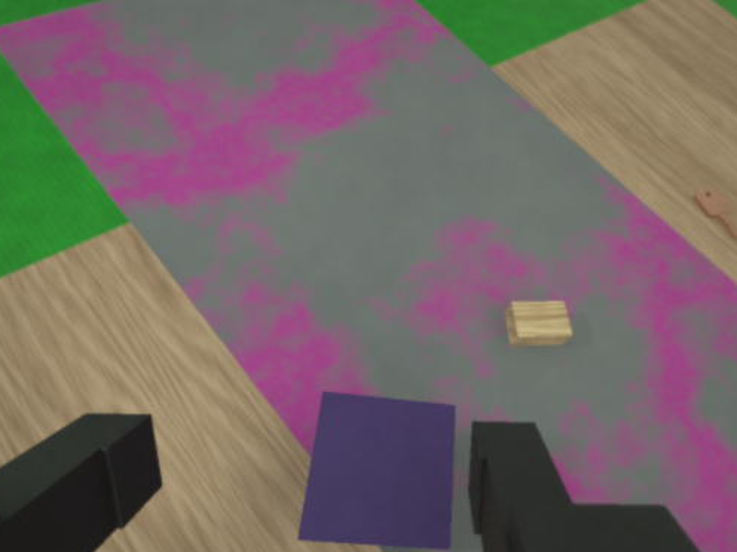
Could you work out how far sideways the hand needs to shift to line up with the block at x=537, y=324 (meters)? right 0.085
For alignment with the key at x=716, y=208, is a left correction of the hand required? Nope
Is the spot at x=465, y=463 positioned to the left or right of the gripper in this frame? right
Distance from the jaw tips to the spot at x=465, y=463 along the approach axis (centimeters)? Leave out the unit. 10.9
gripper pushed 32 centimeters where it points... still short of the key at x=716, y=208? Nope
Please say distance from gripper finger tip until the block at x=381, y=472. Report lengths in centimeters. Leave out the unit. 7.1
